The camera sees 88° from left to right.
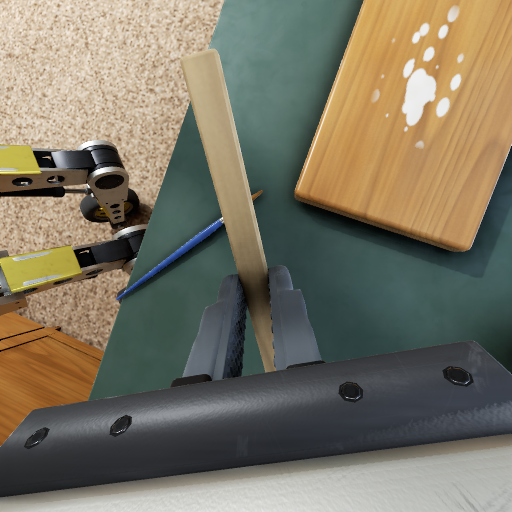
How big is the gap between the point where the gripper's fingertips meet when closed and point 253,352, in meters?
0.183

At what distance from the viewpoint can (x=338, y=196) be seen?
268 millimetres

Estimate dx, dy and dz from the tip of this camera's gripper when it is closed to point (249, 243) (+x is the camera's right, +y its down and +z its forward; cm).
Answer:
(-0.4, -2.3, -1.7)

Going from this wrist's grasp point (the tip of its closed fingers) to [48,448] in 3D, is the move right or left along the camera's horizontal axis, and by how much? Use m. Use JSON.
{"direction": "left", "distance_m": 0.046}

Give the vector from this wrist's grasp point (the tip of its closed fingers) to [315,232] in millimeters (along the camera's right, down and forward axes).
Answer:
(67, -44, 147)

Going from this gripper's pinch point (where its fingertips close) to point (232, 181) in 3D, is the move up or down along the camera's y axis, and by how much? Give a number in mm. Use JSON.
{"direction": "up", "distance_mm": 52}

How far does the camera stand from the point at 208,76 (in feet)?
0.351

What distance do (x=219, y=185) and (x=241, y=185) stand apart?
10mm

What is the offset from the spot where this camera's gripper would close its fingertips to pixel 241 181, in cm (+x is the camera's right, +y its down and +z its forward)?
(-0.8, -5.2, -2.9)

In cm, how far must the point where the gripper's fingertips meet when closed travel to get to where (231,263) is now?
16.3

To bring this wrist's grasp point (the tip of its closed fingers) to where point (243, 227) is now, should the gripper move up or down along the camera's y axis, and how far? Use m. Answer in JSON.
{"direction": "up", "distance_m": 0.031}

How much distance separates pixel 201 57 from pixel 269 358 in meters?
0.157

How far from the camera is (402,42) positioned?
26.1 cm

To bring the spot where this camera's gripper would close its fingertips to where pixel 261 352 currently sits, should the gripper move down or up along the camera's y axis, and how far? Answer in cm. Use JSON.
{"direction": "down", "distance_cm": 4.3}

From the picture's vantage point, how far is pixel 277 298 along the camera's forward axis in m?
0.116

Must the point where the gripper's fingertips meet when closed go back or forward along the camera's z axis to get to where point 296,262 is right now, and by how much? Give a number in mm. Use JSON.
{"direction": "forward", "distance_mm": 149}

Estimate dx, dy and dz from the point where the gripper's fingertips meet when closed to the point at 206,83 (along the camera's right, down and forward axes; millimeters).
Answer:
(-21, -88, -44)

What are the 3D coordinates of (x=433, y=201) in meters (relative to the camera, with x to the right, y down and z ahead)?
(0.172, -0.053, 0.256)

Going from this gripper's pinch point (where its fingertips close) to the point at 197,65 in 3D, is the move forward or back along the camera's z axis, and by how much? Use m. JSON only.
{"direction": "back", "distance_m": 0.046}
